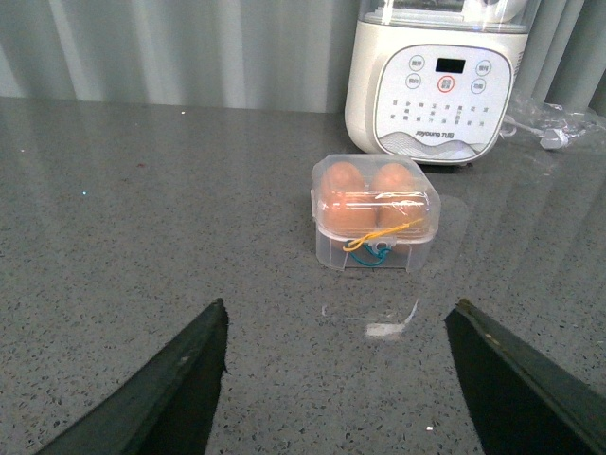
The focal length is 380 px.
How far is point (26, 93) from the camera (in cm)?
73.1
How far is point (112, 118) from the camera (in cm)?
65.0
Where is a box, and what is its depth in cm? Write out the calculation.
Location: (375, 203)
Opposite edges: (312, 211), (438, 213)
Size in the image = √((438 − 312)² + (213 − 211)²) = 126 px
Actual size ≈ 10.0 cm
Distance from the camera = focal length × actual size ÷ size in the image = 380 × 10.0 ÷ 126 = 30.2 cm
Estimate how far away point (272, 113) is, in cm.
71.1
